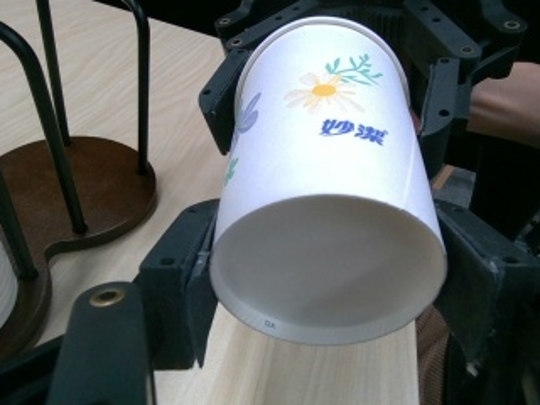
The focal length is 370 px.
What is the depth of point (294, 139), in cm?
7.7
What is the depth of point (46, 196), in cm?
23.0
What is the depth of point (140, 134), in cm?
24.3
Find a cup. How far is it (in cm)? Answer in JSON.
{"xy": [328, 265], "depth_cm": 7.7}
